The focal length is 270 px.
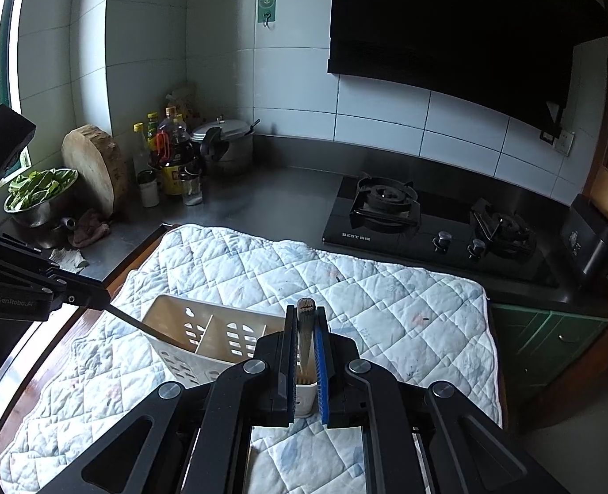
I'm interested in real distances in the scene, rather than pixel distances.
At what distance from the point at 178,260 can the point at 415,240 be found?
0.58 metres

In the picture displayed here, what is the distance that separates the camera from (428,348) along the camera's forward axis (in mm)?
391

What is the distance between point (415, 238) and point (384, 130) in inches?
17.38

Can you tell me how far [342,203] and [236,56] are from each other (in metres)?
0.71

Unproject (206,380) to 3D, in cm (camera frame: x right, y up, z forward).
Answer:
(-10.6, -14.5, 25.9)

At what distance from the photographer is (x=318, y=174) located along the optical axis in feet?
3.23

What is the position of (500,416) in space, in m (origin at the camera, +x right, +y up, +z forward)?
(0.302, -0.260, 0.273)

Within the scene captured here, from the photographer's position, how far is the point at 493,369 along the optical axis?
0.34 metres

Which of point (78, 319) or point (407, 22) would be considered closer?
point (78, 319)

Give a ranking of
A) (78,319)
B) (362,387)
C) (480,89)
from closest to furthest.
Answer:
1. (362,387)
2. (78,319)
3. (480,89)

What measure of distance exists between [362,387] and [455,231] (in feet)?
2.63

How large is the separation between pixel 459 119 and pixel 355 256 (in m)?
0.66

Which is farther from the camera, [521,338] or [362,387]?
[521,338]

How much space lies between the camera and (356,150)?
37.02 inches

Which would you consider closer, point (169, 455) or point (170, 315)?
point (169, 455)

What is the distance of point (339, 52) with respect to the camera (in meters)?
0.70

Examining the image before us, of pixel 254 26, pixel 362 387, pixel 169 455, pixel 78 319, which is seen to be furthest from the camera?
pixel 254 26

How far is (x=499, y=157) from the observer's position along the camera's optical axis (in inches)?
31.41

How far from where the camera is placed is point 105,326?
38.2 centimetres

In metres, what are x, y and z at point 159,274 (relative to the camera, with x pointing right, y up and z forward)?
(-0.291, -0.056, 0.494)

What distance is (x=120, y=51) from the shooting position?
0.55 metres

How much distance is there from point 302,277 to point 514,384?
2.631 ft

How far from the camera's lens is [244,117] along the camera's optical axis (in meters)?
0.99
